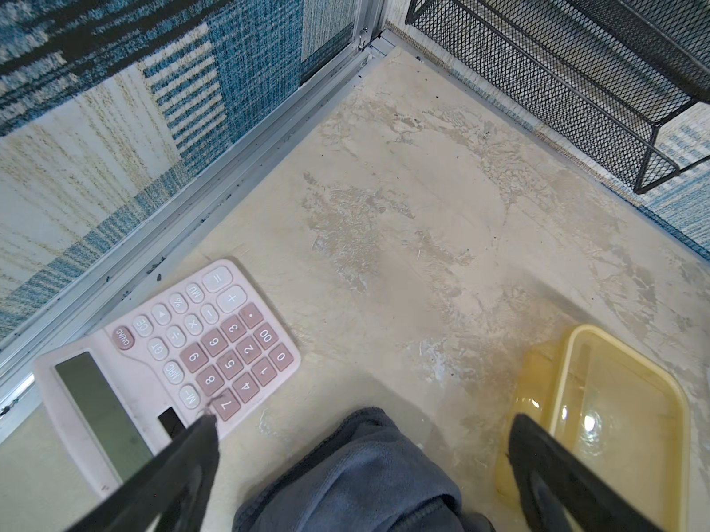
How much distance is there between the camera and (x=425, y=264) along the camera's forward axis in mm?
328

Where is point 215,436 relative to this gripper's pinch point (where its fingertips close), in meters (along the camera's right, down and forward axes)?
(-0.047, 0.002, 0.000)

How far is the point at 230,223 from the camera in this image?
30.1 cm

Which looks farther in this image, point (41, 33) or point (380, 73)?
point (380, 73)

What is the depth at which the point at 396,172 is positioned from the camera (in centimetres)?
36.3

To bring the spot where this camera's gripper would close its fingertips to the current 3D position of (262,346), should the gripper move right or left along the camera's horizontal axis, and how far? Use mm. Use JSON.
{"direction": "left", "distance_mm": 80}

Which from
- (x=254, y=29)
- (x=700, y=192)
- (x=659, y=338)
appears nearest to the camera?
(x=254, y=29)

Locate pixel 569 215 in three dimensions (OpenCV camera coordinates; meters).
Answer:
(0.292, -0.065, 0.392)

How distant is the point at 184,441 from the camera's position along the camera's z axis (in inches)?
3.28

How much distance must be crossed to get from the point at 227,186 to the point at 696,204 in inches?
25.74

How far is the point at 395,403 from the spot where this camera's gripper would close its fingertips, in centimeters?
19.6

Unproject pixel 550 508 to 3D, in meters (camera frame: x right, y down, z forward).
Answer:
(0.053, 0.061, 0.079)

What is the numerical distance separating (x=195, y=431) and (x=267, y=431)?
0.184 meters

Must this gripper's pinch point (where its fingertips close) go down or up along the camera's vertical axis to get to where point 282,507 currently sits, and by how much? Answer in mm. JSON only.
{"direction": "down", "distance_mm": 106}

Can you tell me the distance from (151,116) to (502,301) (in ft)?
1.259

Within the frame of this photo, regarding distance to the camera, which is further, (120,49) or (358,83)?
(358,83)

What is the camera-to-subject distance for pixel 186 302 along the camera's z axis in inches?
9.85

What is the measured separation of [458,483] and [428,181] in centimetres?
29.8

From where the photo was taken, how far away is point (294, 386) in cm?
26.4

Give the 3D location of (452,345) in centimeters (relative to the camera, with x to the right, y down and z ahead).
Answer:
(10.0, 7.6, 30.5)

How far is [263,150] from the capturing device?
362 mm

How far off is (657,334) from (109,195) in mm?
617

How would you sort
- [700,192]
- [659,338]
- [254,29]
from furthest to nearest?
1. [700,192]
2. [659,338]
3. [254,29]

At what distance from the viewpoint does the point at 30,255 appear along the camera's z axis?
25.4 cm

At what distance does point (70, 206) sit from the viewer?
0.257m

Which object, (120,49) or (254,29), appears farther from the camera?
(254,29)

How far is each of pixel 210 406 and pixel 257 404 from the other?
3.3 centimetres
